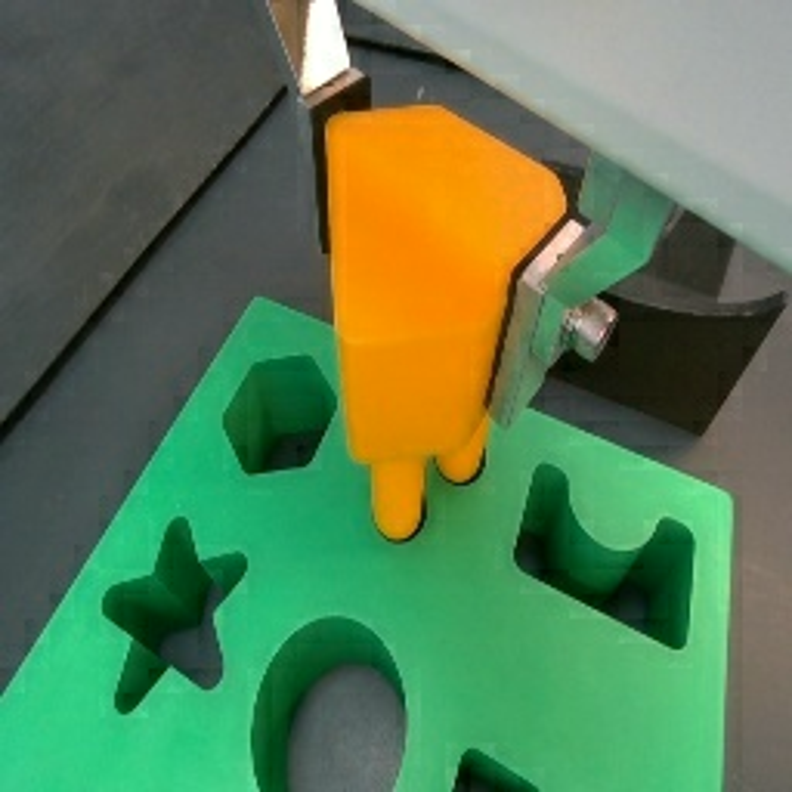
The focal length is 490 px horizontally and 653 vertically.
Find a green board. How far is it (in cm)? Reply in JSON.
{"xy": [558, 620], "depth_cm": 17.3}
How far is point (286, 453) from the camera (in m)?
0.269
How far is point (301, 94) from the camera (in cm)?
13.5
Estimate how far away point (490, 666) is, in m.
0.168
